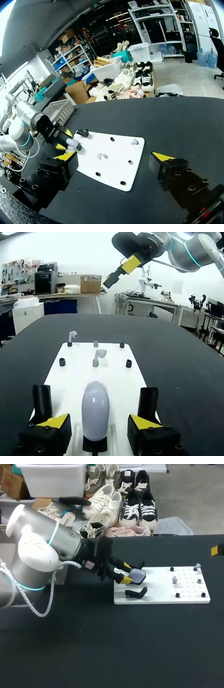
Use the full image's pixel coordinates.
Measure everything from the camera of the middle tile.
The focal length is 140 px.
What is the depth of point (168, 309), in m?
2.317
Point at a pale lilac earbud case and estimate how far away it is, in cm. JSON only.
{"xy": [95, 409], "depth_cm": 10.5}
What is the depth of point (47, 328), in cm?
45.1
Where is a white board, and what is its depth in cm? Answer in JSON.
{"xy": [113, 373], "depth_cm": 23.4}
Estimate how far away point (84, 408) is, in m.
0.108
